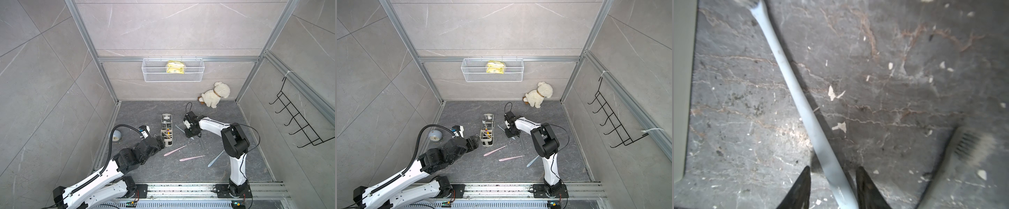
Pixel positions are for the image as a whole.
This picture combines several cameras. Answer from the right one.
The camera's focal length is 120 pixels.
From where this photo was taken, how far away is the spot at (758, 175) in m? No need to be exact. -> The depth is 0.10m.
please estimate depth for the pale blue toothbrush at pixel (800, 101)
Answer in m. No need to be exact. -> Its depth is about 0.08m.
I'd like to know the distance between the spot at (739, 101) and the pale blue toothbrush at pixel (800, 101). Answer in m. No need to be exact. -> Best guess: 0.05m.
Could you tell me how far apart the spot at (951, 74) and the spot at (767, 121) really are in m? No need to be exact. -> About 0.13m apart.
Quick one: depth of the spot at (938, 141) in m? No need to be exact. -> Roughly 0.08m from the viewpoint.
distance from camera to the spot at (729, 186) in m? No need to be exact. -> It's about 0.11m away.
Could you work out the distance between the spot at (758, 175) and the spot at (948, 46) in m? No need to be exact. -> It's about 0.17m.
